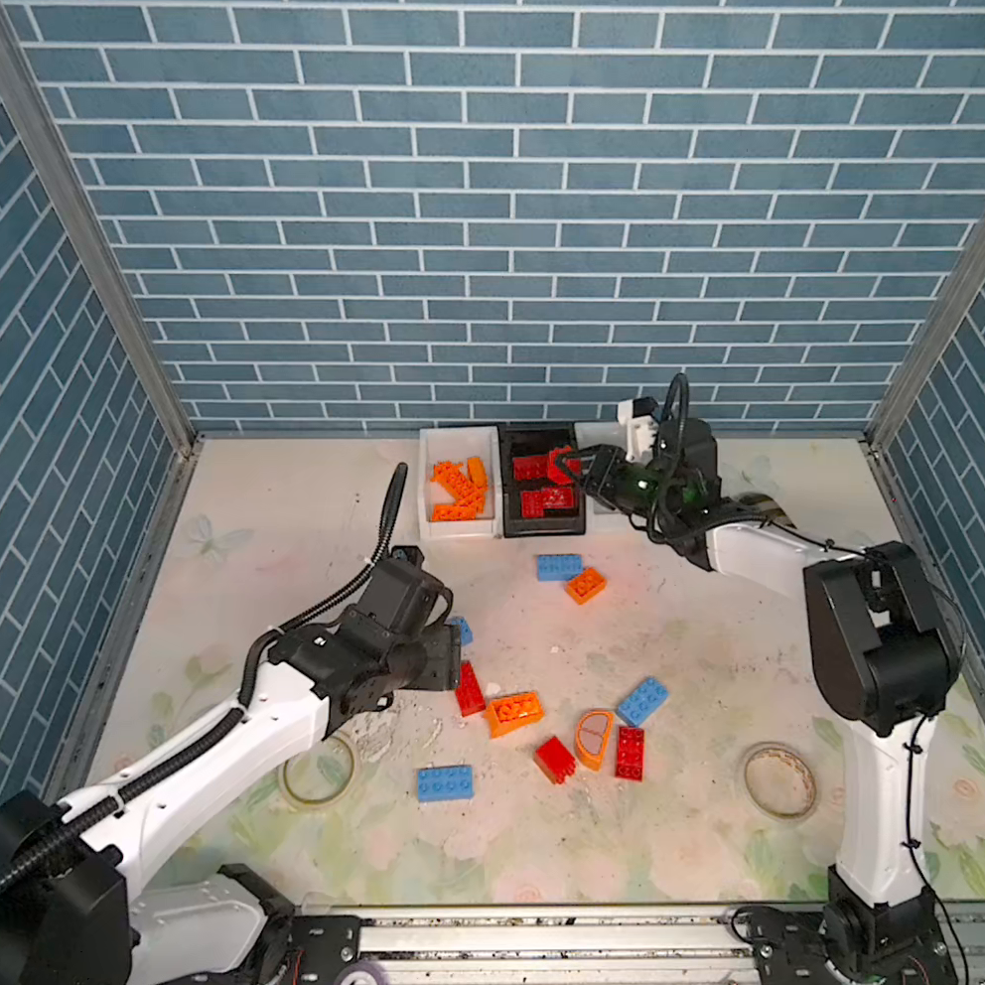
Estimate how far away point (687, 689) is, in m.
0.948
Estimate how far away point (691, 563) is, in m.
0.821
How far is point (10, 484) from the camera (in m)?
0.834
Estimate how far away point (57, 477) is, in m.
0.926
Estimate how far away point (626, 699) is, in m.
0.924
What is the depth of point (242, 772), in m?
0.502
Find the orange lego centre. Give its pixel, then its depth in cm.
(504, 715), 89.5 cm
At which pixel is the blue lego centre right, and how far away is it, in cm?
(648, 698), 92.5 cm
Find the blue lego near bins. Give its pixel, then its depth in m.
(563, 566), 1.047 m
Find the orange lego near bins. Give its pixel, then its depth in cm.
(587, 585), 103.3 cm
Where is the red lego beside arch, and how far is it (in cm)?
(630, 760), 87.0 cm
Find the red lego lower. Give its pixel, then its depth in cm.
(556, 761), 86.7 cm
